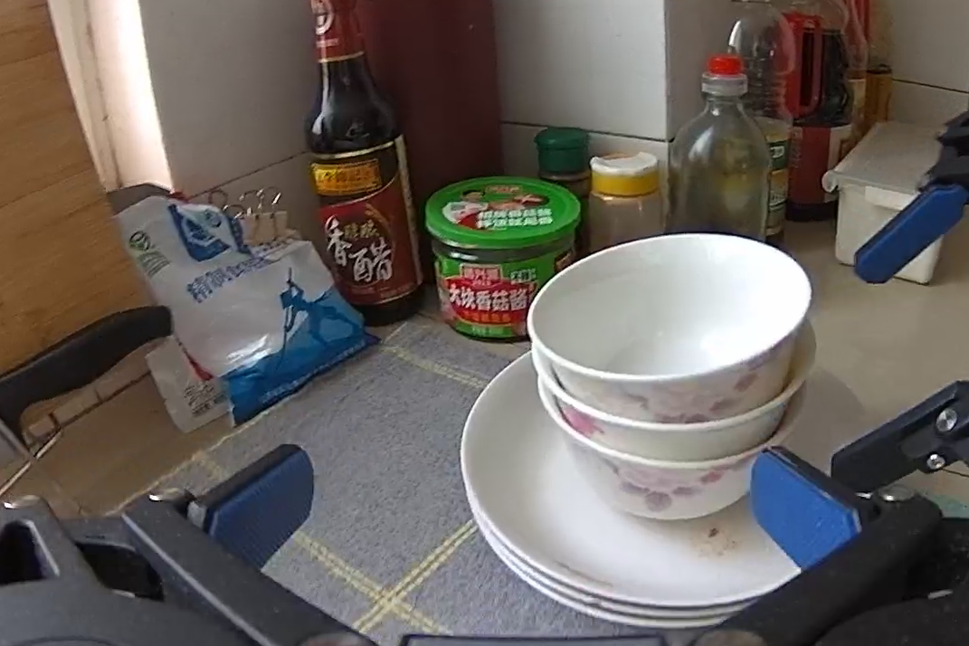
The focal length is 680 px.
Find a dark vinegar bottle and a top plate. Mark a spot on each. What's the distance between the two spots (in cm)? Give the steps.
Dark vinegar bottle: pixel (356, 143), depth ≈ 41.8 cm
Top plate: pixel (522, 482), depth ≈ 29.7 cm
Offset in the image plane ≈ 21.1 cm
Depth offset = 41.8 - 29.7 = 12.1 cm
Distance = sqrt(offset in the image plane^2 + depth offset^2) = sqrt(21.1^2 + 12.1^2) = 24.3 cm
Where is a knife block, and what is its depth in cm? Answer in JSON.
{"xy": [427, 37], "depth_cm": 44.9}
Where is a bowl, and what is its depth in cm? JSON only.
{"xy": [663, 327], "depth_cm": 29.5}
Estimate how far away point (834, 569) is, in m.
0.07
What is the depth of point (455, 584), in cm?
26.7
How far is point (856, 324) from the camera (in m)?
0.43
